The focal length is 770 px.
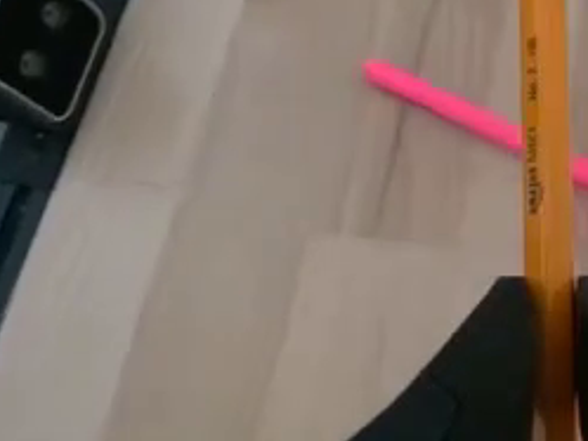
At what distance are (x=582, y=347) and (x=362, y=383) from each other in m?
0.14

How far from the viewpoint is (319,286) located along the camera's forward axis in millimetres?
242

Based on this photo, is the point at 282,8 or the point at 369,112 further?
the point at 282,8

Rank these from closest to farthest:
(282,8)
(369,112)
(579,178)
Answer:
(579,178), (369,112), (282,8)

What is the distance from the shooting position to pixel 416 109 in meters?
0.25

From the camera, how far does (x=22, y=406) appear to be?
0.26 metres

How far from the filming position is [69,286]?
0.27 meters

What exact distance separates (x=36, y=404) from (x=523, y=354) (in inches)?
8.31

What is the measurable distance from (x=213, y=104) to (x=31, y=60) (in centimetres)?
5.6

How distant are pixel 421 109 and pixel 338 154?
3.1 cm

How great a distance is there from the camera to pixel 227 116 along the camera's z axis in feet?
0.89

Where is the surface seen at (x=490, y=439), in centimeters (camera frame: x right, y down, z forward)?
(1.6, 1.8, 6.1)

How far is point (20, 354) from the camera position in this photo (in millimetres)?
266

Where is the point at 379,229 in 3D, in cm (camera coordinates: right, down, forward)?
(2.8, 0.3, 24.2)

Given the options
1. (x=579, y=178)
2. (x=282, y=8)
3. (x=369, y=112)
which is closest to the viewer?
(x=579, y=178)

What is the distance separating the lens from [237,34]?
0.28 m

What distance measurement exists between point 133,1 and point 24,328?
12.1cm

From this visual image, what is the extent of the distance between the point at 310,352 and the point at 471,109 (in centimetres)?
9.1

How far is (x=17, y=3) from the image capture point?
0.832 ft

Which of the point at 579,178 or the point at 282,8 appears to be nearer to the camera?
the point at 579,178

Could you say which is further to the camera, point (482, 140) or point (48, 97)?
point (48, 97)

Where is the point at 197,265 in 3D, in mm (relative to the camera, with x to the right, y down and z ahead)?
(-29, 14, 257)

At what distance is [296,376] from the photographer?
236 mm
